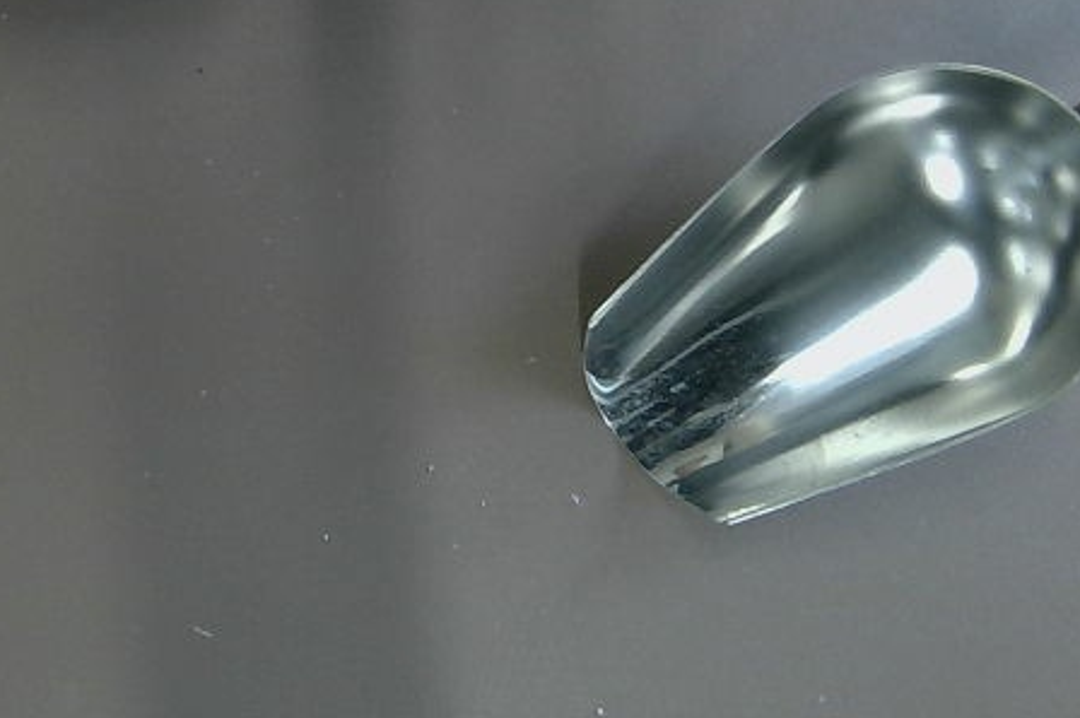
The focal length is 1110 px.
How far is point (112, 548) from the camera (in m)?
0.333
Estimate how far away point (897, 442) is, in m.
0.304
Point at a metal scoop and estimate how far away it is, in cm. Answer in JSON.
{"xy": [914, 266], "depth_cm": 30.1}
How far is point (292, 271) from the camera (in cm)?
33.2
